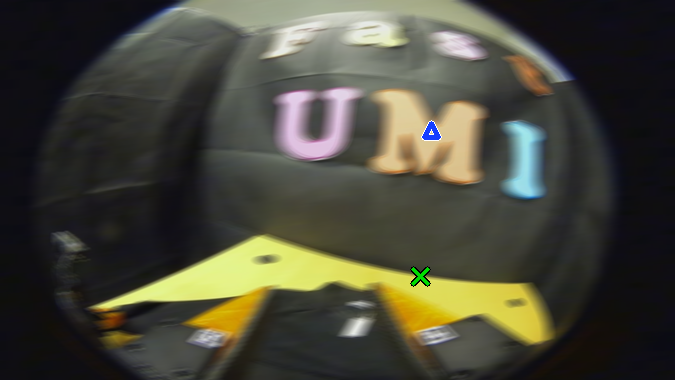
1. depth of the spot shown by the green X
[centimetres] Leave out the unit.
55.9
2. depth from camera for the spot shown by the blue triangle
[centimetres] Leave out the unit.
55.5
